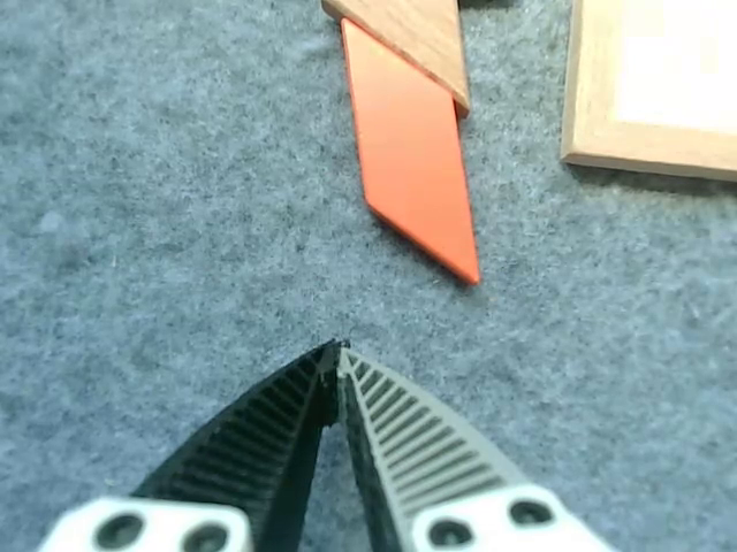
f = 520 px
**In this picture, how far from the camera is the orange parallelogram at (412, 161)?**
around 5 inches

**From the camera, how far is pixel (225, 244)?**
around 5 inches

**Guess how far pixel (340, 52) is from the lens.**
around 6 inches

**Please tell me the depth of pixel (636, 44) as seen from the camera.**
around 5 inches

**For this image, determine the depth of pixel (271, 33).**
around 6 inches

